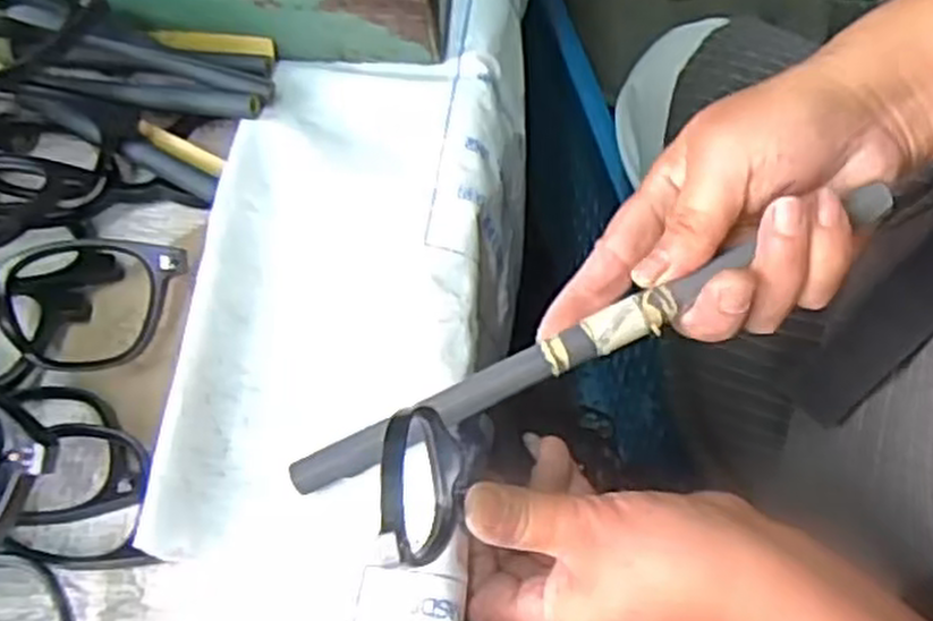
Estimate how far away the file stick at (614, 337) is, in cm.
30.6
